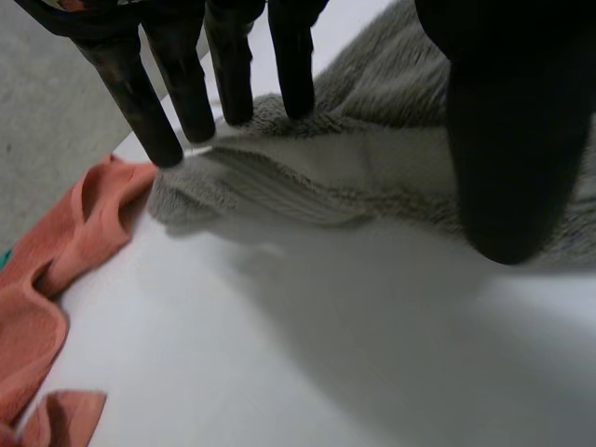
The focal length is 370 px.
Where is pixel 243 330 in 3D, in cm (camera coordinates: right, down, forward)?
(-2.6, 4.9, 17.2)

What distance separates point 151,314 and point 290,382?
0.387 feet

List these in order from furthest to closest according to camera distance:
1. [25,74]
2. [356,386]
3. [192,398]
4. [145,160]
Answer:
[25,74]
[145,160]
[192,398]
[356,386]

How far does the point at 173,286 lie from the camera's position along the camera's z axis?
227mm

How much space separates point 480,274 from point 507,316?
0.02 meters

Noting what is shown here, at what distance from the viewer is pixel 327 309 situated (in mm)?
153

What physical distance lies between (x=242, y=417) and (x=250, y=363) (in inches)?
0.85

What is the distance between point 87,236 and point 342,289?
0.790 feet

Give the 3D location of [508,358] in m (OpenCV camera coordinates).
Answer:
(0.063, 0.039, 0.108)

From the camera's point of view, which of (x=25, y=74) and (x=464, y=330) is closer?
(x=464, y=330)

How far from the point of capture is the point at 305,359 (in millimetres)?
144

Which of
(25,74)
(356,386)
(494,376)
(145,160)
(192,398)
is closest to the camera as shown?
(494,376)

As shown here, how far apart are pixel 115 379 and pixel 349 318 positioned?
14.6cm

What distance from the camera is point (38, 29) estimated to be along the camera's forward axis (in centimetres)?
50.1

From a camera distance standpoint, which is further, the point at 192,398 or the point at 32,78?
the point at 32,78

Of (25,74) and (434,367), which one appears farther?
(25,74)

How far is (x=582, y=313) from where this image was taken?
0.350ft

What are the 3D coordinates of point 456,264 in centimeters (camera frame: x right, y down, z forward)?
(5.9, 1.4, 13.5)

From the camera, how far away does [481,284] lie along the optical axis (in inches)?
4.95

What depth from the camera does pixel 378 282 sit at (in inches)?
5.80

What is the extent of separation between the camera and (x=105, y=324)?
24.5 centimetres

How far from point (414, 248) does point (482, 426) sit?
67 mm

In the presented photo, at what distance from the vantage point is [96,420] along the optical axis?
0.624 ft
